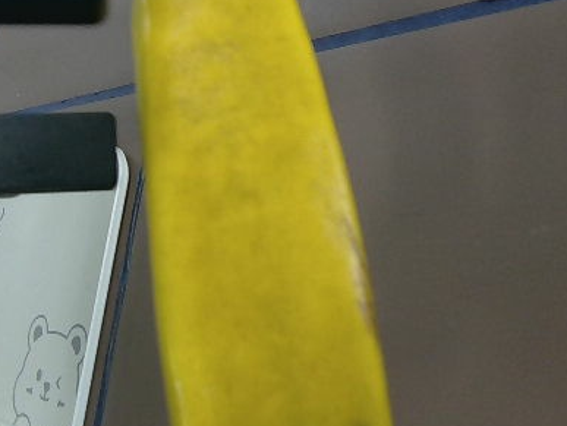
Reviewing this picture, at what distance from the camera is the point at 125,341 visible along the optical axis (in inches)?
20.59

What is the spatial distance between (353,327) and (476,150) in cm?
26.2

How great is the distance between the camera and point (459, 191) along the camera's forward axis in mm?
359

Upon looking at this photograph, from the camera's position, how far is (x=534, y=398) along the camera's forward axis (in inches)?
12.44

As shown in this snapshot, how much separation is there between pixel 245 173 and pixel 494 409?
252 mm

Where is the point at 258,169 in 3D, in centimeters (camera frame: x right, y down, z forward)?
(-0.4, -0.8, 11.8)

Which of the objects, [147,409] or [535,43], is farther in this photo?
[147,409]

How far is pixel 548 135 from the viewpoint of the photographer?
0.334 metres

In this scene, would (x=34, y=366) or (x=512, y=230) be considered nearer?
(x=512, y=230)

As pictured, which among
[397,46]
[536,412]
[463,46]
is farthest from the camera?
[397,46]

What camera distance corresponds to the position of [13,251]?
0.677 metres

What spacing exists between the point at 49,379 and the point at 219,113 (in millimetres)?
524

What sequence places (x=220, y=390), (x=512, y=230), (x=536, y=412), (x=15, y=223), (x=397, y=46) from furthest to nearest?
1. (x=15, y=223)
2. (x=397, y=46)
3. (x=512, y=230)
4. (x=536, y=412)
5. (x=220, y=390)

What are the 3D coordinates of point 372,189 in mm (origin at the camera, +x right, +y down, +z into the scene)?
(51, -14, 396)

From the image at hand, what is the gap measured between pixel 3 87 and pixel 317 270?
77.5 centimetres

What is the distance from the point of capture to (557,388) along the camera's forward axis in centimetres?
31.0

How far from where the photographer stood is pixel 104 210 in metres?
0.576

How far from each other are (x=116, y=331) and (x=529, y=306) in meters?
0.326

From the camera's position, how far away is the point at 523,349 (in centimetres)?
32.3

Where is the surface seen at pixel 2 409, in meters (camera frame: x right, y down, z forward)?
(-0.261, 0.182, 0.623)

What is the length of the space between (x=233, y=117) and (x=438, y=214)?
0.261 meters

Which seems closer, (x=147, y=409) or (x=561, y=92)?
(x=561, y=92)

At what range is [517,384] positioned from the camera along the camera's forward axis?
1.056 ft
